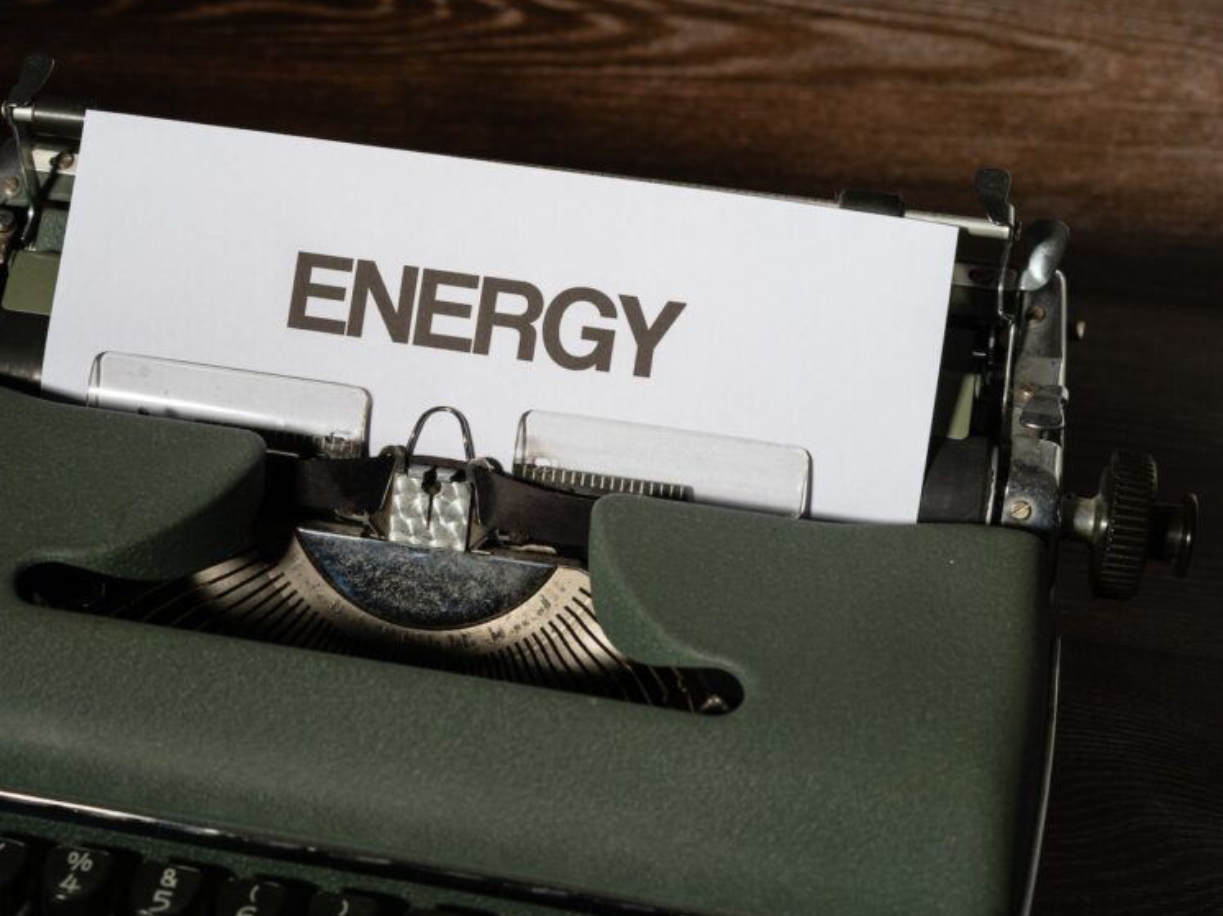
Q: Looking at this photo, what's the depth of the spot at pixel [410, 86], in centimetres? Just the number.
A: 81.6
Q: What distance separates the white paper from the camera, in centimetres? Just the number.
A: 63.0
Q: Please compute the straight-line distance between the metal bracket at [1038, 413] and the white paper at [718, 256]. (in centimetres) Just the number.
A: 8.2
